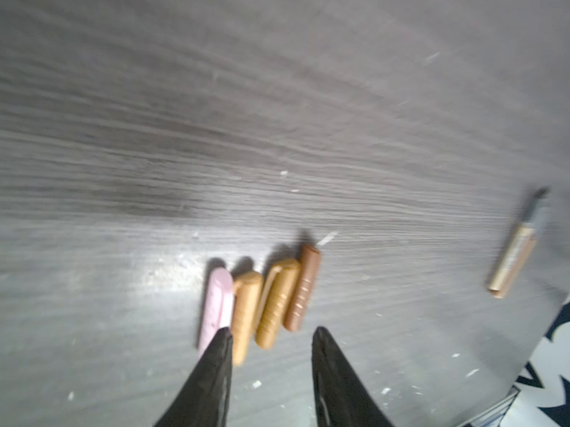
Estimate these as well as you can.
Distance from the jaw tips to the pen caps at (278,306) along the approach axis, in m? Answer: about 0.046 meters
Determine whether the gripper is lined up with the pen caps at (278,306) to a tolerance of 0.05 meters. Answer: yes
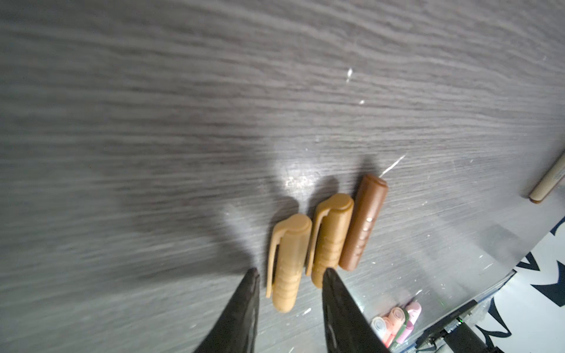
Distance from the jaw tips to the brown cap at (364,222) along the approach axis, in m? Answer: about 0.015 meters
